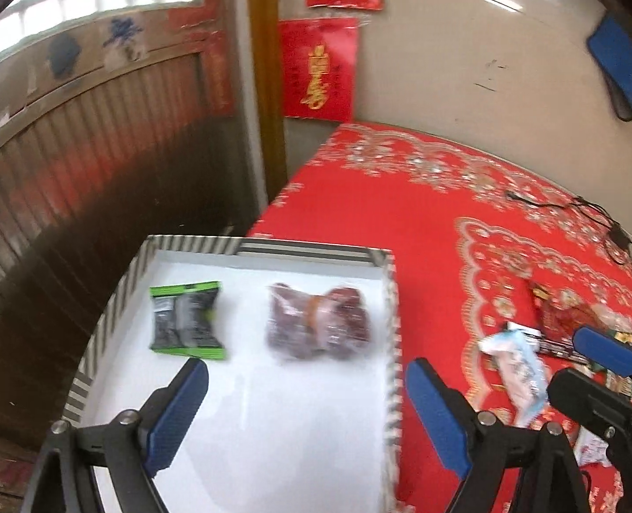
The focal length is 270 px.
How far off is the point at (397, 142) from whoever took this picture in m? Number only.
0.484
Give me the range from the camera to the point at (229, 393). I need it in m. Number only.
0.165
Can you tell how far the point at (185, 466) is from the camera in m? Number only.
0.123
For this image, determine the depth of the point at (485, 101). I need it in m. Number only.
0.446
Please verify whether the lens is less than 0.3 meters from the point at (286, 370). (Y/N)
Y.
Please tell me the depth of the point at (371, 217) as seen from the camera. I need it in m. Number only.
0.306
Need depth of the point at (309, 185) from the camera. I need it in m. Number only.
0.352
